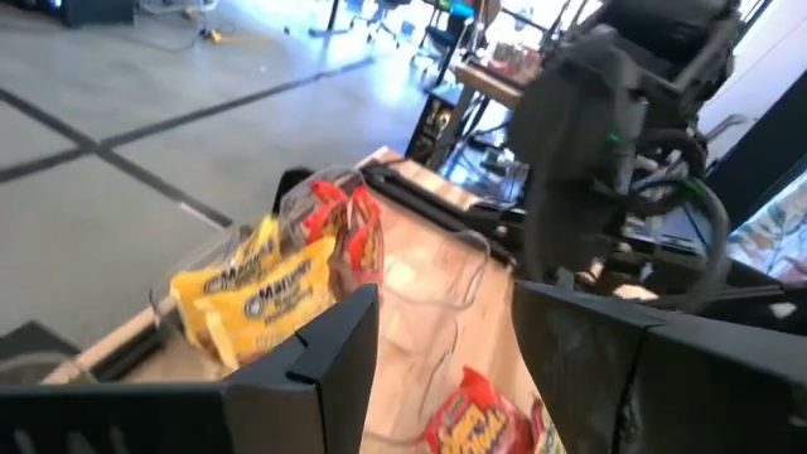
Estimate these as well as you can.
- With x increasing toward the image's left edge, which of the red Spicy Chicken packet at pixel (477,424) or the yellow Creamy Chicken packet at pixel (256,314) has the smaller x? Answer in JSON.
- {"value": "the red Spicy Chicken packet"}
- As the camera sees it, on which side, left or right, is the yellow Creamy Chicken packet at pixel (256,314) free to be touched without a sideways swipe also catching the red Spicy Chicken packet at pixel (477,424)? Answer in JSON.
- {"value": "left"}
- If the gripper ignored the item closer to the image's top edge, which of the yellow Creamy Chicken packet at pixel (256,314) or the red Spicy Chicken packet at pixel (477,424) would it pick? Answer in JSON.
- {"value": "the red Spicy Chicken packet"}
